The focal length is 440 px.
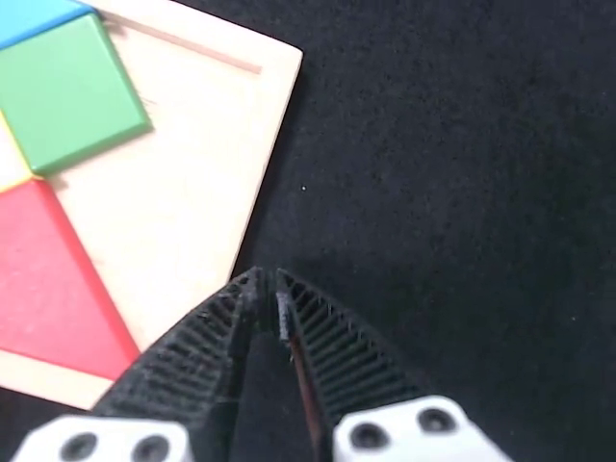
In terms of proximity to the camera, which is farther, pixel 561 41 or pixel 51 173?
pixel 561 41

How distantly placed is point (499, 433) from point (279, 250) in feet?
0.315

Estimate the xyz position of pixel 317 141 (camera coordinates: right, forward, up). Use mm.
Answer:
(5, 142, 27)

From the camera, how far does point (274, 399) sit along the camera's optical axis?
14.0cm

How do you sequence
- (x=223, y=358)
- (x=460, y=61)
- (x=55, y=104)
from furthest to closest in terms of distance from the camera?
(x=460, y=61) > (x=55, y=104) > (x=223, y=358)

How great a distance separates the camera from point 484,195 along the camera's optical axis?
0.149 m

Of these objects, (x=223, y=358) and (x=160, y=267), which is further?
(x=160, y=267)

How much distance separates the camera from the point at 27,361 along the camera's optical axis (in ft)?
0.420

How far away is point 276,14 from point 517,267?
0.116m

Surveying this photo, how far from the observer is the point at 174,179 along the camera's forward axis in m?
0.135

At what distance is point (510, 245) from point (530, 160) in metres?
0.030

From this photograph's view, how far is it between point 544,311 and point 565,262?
0.061 feet

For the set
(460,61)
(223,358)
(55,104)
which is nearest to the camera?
(223,358)

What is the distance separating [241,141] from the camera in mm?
135

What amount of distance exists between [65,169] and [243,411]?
0.301 ft

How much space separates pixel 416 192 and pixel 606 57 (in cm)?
8.6

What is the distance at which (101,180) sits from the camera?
0.132 metres

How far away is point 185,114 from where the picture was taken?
13.6 cm

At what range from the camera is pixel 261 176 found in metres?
0.136

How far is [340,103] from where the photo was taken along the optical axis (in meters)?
0.144

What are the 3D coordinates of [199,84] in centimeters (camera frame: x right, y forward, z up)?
(-3.2, 13.7, 4.4)

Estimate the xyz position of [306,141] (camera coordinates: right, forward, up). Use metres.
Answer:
(0.001, 0.142, 0.027)
